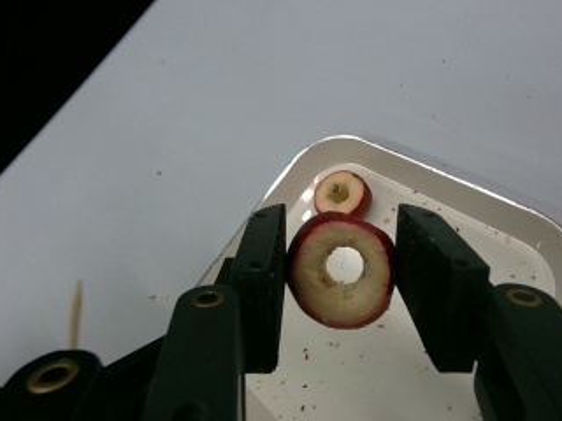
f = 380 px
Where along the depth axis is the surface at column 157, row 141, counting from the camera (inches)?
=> 12.7in
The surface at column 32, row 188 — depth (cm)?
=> 38.6cm
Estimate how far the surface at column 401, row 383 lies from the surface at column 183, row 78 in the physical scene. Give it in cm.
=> 30.3cm
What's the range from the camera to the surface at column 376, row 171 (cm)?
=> 20.6cm
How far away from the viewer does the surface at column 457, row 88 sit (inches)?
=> 8.3in
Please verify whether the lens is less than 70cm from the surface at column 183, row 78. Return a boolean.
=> true
